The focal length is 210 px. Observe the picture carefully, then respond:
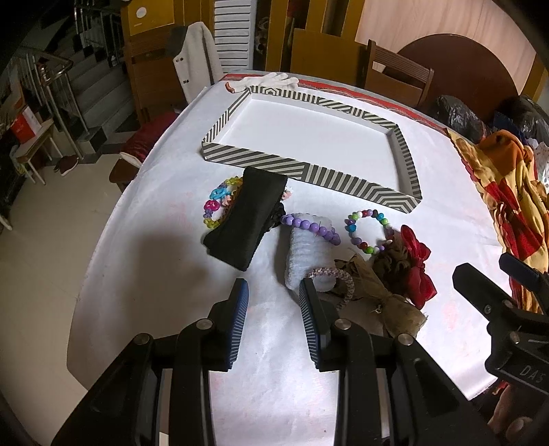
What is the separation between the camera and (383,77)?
2.298ft

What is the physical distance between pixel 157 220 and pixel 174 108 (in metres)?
1.002

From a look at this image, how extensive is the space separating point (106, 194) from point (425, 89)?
2095 millimetres

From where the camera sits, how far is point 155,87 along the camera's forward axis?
0.739 m

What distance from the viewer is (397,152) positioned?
34.7cm

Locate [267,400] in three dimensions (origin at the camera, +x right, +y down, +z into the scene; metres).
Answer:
(-0.008, 0.165, 0.155)

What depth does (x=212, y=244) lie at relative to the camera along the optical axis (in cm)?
21.2

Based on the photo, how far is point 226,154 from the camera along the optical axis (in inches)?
10.82

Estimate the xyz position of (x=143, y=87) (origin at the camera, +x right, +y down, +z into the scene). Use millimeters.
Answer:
(-656, -713, 714)

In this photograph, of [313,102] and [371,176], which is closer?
[371,176]

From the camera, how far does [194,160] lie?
29.4 cm

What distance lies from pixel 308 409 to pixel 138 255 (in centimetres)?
25.4

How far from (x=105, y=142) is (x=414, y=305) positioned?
7.822 ft

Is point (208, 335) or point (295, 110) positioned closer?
point (208, 335)

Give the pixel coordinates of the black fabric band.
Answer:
(247,215)

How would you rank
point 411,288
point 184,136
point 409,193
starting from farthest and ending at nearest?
1. point 184,136
2. point 409,193
3. point 411,288

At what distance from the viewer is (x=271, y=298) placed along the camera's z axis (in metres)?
0.208

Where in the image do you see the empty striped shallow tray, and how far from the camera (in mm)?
(219, 125), 299 mm

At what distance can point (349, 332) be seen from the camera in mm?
71
